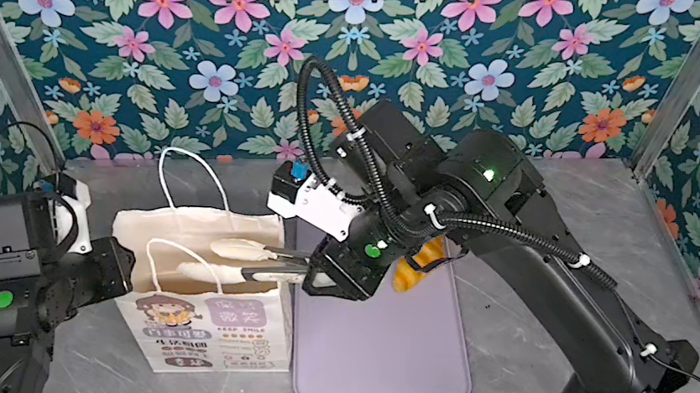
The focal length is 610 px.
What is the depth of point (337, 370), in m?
0.95
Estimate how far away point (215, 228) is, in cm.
83.2
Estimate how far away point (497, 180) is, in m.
0.47
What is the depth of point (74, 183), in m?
0.69
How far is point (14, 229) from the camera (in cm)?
54.6
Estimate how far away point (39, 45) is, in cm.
106.3
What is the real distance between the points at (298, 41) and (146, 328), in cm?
54.6
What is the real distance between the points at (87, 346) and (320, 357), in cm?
37.4
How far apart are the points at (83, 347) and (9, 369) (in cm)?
55.0
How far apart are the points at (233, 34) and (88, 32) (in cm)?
24.4
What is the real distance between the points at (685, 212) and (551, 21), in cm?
44.8
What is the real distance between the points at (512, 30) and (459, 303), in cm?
47.1
